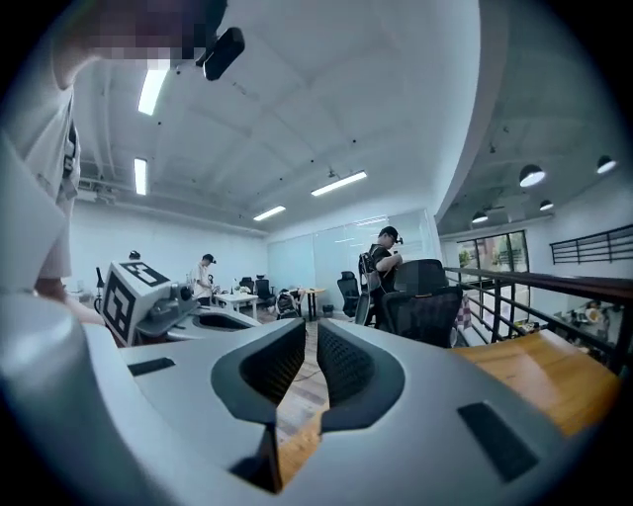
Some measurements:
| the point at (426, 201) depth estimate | 2.80 meters. |
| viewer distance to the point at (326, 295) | 4.12 meters. |
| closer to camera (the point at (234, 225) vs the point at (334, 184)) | The point at (334, 184). |
